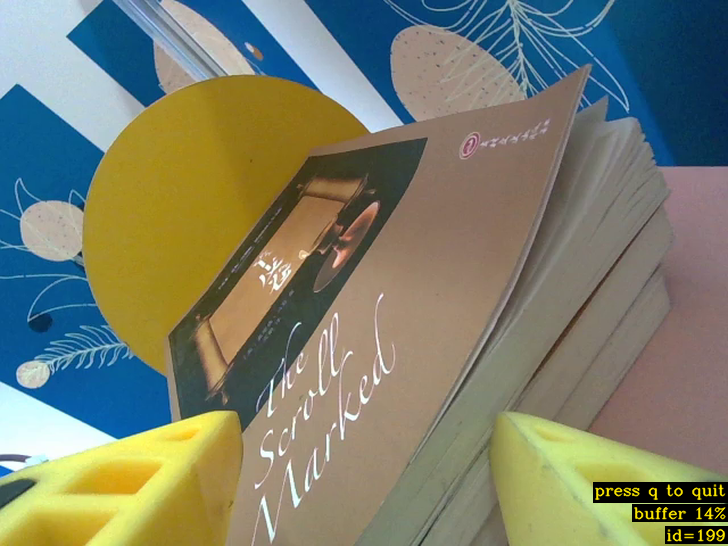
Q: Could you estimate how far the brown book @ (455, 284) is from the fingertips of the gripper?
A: 3.6 centimeters.
